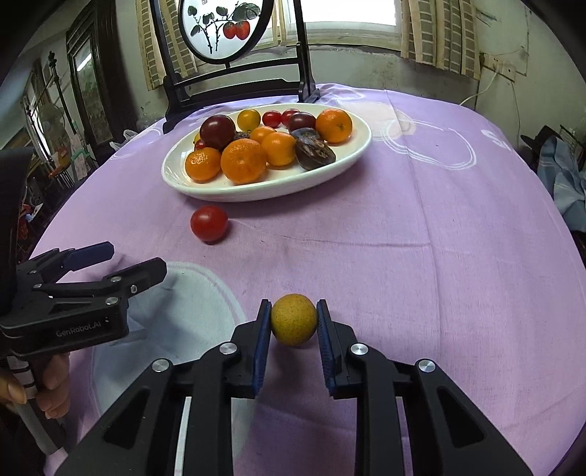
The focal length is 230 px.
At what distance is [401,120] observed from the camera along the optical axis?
29.4 cm

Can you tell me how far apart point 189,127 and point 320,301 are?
46.3 cm

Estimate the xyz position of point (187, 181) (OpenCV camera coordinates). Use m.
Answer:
(-0.122, -0.077, 0.230)

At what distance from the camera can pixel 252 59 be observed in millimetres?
790

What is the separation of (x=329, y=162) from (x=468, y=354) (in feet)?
0.639

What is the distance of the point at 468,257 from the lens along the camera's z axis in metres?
0.142

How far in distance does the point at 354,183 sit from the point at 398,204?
0.049 meters

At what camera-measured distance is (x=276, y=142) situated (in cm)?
20.8

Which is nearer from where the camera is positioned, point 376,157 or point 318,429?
point 318,429

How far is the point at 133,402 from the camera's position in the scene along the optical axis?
0.145ft

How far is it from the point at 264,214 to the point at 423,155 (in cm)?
20.9

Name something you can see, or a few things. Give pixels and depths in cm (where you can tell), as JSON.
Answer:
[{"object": "red tomato", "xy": [209, 223], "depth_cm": 16.6}, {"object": "small yellow-brown fruit", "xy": [293, 319], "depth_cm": 10.5}, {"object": "white oval plate", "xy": [341, 161], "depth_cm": 17.5}, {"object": "dark wooden screen stand", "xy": [234, 84]}]

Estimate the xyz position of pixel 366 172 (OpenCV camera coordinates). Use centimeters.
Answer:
(7.6, -8.2, 22.2)

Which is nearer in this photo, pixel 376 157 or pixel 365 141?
pixel 365 141

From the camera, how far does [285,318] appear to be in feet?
0.347

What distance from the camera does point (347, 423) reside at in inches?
3.61

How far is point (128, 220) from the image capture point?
22.3cm

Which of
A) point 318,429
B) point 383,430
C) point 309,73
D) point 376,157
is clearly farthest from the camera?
point 309,73
